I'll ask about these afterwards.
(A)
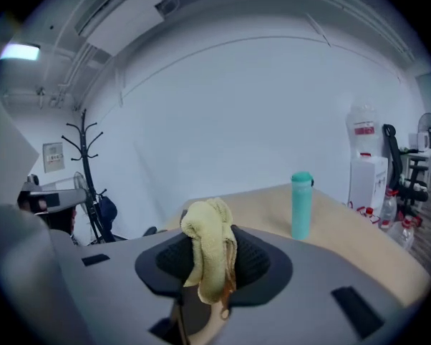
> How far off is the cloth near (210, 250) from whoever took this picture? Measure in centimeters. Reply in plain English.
Roughly 8.0 centimeters from the viewpoint.
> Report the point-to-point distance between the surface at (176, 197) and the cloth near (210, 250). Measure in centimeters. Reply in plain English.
My estimate is 108.8 centimeters.
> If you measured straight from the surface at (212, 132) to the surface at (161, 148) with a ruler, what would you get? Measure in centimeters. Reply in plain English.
Best guess: 54.5 centimeters.
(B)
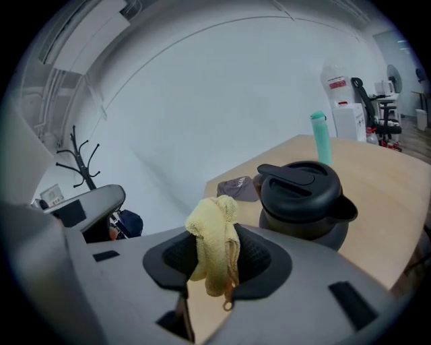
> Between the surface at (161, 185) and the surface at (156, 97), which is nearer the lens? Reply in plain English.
The surface at (156, 97), by the look of it.
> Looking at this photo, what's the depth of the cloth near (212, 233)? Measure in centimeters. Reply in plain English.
Around 8.1 centimeters.
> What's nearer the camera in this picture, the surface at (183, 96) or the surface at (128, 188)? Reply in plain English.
The surface at (183, 96), by the look of it.
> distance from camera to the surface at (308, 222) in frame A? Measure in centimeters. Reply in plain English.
27.8 centimeters.
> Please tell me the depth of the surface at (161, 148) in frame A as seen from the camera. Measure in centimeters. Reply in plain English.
Roughly 101.3 centimeters from the viewpoint.
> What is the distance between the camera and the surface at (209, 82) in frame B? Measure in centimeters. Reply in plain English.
Around 71.6 centimeters.
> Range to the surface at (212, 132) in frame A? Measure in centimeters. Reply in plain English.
The camera is 88.2 centimeters from the surface at (212, 132) in frame A.
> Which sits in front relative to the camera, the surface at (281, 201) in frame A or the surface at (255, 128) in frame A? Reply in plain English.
The surface at (281, 201) in frame A is nearer the lens.
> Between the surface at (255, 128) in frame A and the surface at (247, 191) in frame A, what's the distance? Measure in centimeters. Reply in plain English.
51.7 centimeters
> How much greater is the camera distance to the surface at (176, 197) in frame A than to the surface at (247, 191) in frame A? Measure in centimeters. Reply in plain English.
About 20.5 centimeters further away.
